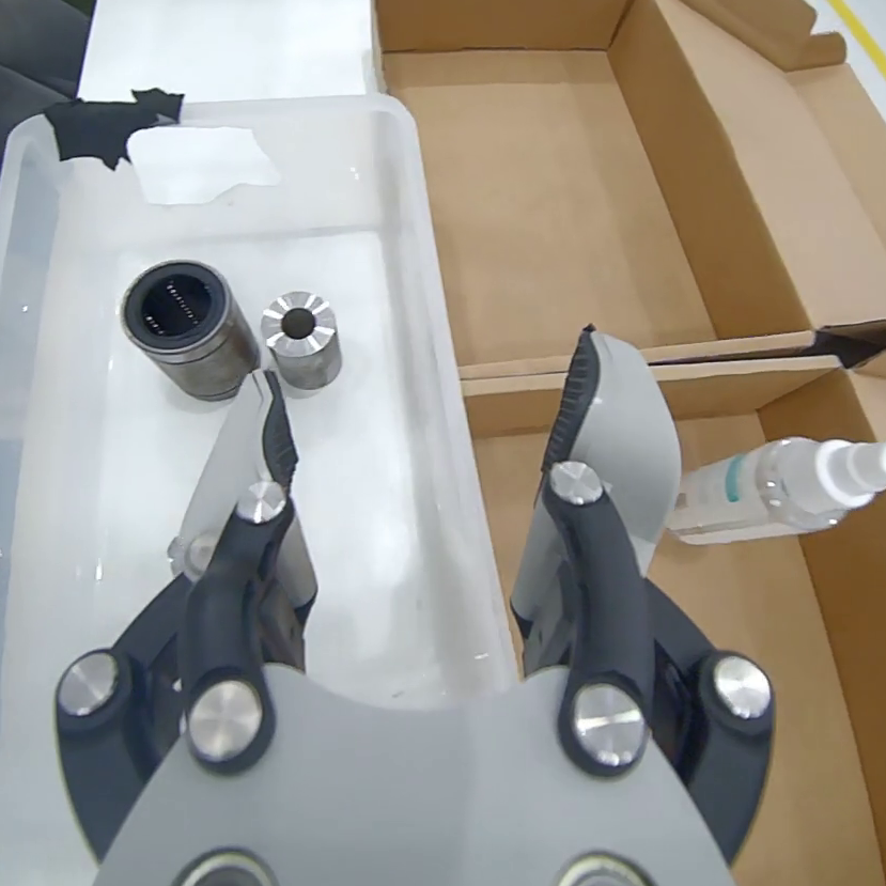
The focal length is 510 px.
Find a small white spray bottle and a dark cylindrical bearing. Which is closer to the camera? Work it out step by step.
Small white spray bottle: pixel (787, 486), depth ~ 20.0 cm
Dark cylindrical bearing: pixel (180, 314), depth ~ 27.6 cm
Comparison: 20.0 < 27.6
Closer: small white spray bottle
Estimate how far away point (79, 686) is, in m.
0.067
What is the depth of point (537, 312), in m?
0.337
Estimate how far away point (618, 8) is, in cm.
40.6
